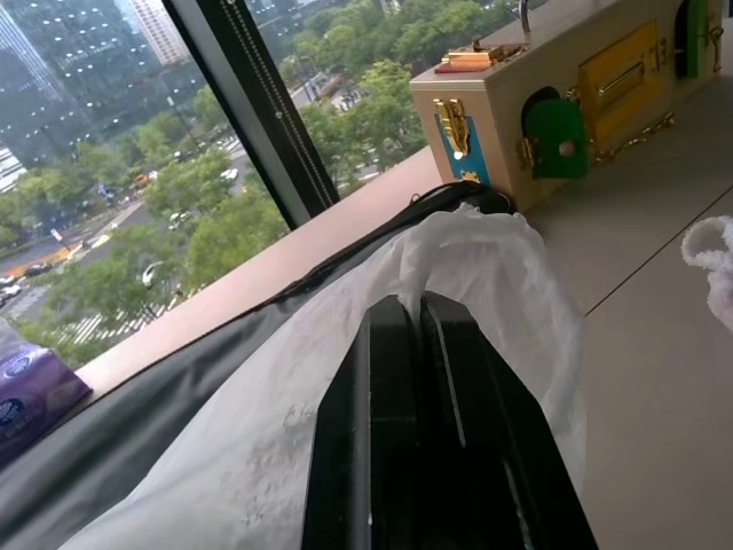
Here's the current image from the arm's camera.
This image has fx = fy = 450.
Determine whether the surface at (463, 259) is located at a distance greater than 3 inches from the camera.
Yes
Can you tell how far the fabric at pixel (486, 269) is from the camera?
The camera is 5.0 inches from the fabric at pixel (486, 269).
How far back from the lens is the surface at (707, 49)?
I'd say 17.4 inches.
What's the depth of the surface at (473, 407) in this frame?
I'd estimate 2.5 inches.
